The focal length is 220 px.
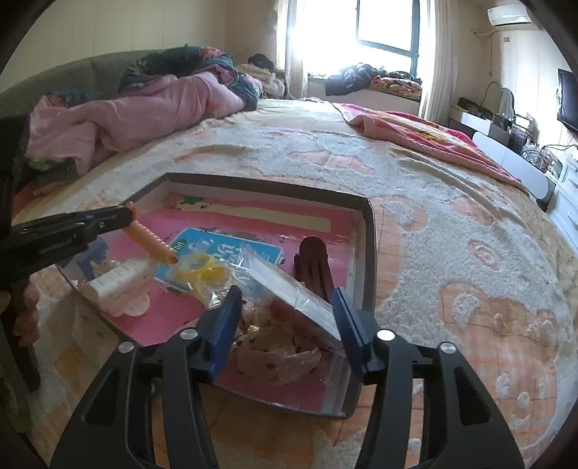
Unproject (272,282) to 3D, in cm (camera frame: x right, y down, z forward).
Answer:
(-0.9, 2.8, 13.4)

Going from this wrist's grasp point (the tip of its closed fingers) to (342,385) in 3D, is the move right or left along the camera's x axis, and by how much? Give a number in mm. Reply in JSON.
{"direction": "right", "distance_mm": 35}

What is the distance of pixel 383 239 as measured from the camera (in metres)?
0.245

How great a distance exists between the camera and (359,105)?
2.150 m

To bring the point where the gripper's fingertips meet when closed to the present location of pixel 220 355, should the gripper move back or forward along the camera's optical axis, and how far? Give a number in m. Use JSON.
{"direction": "back", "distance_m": 0.057}

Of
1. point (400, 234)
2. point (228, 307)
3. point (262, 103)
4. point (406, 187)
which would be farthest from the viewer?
point (262, 103)

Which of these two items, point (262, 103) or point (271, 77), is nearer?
point (262, 103)

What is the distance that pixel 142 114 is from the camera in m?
0.529

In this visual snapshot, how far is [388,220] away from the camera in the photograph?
0.278m

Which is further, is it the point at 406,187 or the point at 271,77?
the point at 271,77

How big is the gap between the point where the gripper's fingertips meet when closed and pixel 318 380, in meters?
0.062

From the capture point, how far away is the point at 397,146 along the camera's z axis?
52.6 cm

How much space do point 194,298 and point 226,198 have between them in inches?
6.39

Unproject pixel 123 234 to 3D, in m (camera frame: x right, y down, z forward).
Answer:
(-0.216, -0.003, 0.235)

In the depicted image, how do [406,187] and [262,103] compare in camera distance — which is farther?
[262,103]

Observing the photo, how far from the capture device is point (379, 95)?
2.035m

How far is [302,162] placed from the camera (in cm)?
41.5

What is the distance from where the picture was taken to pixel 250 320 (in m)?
0.135

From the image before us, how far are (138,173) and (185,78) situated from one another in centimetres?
51.4

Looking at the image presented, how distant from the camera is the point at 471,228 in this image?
0.265 meters

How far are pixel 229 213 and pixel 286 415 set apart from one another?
0.231m

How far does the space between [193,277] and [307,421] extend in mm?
136

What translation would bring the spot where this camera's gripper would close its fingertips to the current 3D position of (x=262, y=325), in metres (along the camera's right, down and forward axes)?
(-0.016, 0.019, 0.000)

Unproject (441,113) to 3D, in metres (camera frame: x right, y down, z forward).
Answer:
(1.816, -1.458, 1.825)

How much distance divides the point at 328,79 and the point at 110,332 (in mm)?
2830

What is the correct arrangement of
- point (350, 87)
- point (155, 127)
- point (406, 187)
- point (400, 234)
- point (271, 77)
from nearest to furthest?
point (400, 234), point (406, 187), point (155, 127), point (271, 77), point (350, 87)

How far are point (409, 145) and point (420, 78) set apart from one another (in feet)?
8.418
